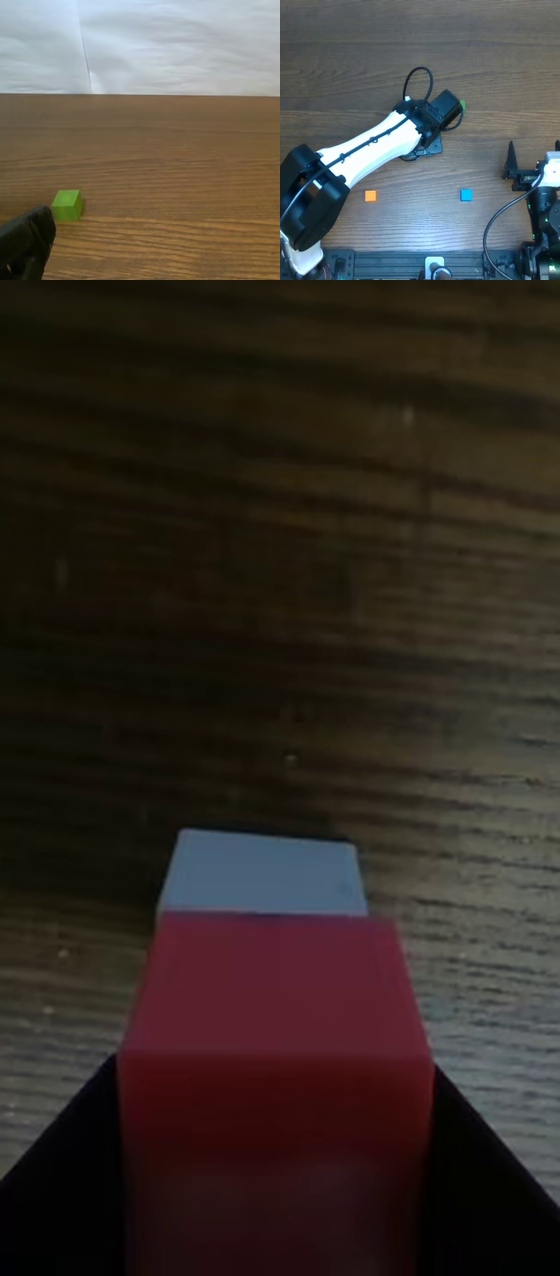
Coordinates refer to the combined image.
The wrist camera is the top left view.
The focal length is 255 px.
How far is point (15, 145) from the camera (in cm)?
43.9
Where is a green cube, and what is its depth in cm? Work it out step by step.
Location: (68, 205)
Edge pixels: (51, 206), (83, 206)
Apparent size = 83 − 51 = 32 px
True size ≈ 3.6 cm
Depth = focal length × true size ÷ apparent size = 255 × 3.6 ÷ 32 = 28.7 cm
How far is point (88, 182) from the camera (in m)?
0.362
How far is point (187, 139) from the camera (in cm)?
45.5
